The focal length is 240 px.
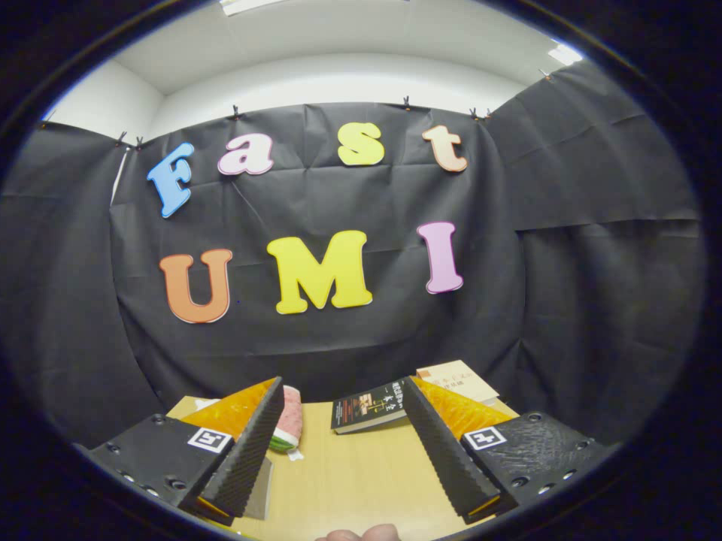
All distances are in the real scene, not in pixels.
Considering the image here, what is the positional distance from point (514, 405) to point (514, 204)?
1143mm

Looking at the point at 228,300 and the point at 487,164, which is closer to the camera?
the point at 228,300

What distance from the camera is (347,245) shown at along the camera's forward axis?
869 millimetres

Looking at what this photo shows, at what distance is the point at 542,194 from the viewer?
2.487ft

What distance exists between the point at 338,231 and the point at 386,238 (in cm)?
17.9

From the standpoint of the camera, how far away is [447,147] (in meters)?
0.92

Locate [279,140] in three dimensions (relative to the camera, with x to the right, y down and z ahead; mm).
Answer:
(-333, -629, 830)

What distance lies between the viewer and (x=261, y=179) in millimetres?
818

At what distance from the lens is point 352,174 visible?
86.9cm

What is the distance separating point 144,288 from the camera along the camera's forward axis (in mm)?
727

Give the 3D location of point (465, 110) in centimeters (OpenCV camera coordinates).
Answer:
(58.7, -100.7, 93.2)

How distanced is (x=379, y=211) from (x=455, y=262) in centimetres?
37.6

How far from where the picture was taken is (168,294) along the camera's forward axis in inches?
29.81

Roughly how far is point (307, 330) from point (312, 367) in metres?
0.17

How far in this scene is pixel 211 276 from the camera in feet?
2.62

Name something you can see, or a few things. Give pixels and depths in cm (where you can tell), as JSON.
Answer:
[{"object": "watermelon-slice toy", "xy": [288, 421], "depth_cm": 50.3}, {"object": "table", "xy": [351, 473]}]

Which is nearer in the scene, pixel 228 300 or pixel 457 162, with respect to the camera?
pixel 228 300
